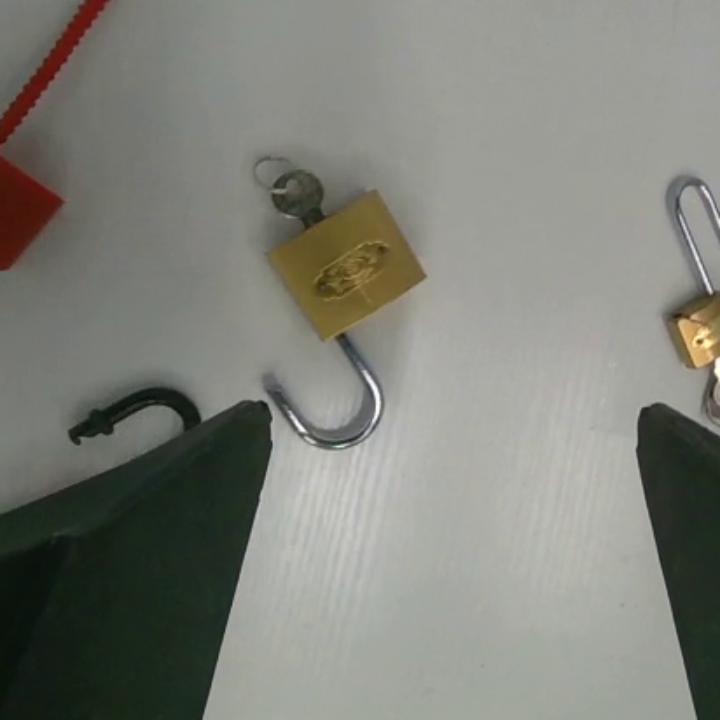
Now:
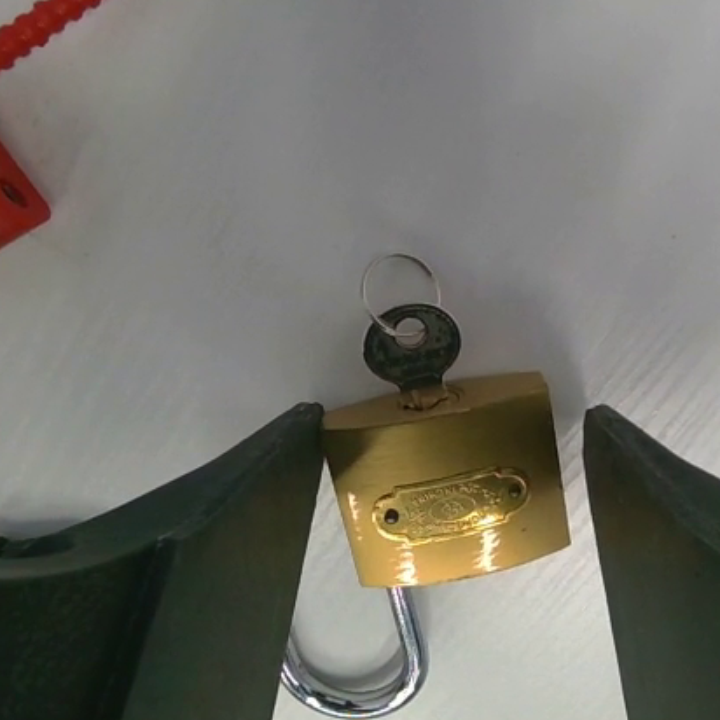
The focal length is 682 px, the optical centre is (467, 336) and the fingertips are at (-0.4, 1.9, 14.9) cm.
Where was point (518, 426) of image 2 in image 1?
[370, 217]
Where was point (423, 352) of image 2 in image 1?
[304, 195]
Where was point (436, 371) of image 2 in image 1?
[316, 204]
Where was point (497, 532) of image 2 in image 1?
[381, 275]
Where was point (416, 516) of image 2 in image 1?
[335, 280]
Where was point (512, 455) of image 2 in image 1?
[373, 232]
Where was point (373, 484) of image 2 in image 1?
[305, 272]
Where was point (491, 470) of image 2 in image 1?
[365, 242]
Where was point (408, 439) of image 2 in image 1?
[315, 240]
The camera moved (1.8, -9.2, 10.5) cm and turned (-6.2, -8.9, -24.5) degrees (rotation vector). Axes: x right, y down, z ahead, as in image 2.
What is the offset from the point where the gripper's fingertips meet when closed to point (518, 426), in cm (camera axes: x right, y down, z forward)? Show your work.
In image 1: (370, 217)
Lens distortion: small
With the camera's turn undone = (370, 217) rotated by (6.2, 8.9, 24.5) degrees = (547, 134)
Parallax in y = 134 − 426 = -292 px
Pixels from centre = 134 − 336 = -202 px
Depth = (focal length × move down − pixels from centre × move ahead) ÷ parallax = (682 × (-9.2) − (-202) × 10.5) ÷ (-292) = (-6274.4 − (-2121)) ÷ (-292) = -4153.4 ÷ (-292) = 14.2 cm
Right of the camera = (x − centre x) × depth ÷ focal length = (518 − 467) × 14.2 ÷ 682 = 1.1 cm
Down from the camera = (y − centre y) × depth ÷ focal length = (426 − 336) × 14.2 ÷ 682 = 1.9 cm
From the fingertips = (right, down, depth) − fingertips = (1.1, 1.9, 14.2) − (-0.4, 1.9, 14.9) = (1.5, 0.0, -0.7) cm
Is that point where the fingertips would close? yes
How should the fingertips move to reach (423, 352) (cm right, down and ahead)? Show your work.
In image 1: (304, 195)
Lens distortion: small
With the camera's turn undone = (304, 195) rotated by (6.2, 8.9, 24.5) degrees = (496, 87)
Parallax in y = 87 − 352 = -265 px
Pixels from centre = 87 − 336 = -249 px
Depth = (focal length × move down − pixels from centre × move ahead) ÷ parallax = (682 × (-9.2) − (-249) × 10.5) ÷ (-265) = (-6274.4 − (-2614.5)) ÷ (-265) = -3659.9 ÷ (-265) = 13.8 cm
Right of the camera = (x − centre x) × depth ÷ focal length = (423 − 467) × 13.8 ÷ 682 = -0.9 cm
Down from the camera = (y − centre y) × depth ÷ focal length = (352 − 336) × 13.8 ÷ 682 = 0.3 cm
From the fingertips = (right, down, depth) − fingertips = (-0.9, 0.3, 13.8) − (-0.4, 1.9, 14.9) = (-0.5, -1.6, -1.1) cm
Is that point where the fingertips would close? no
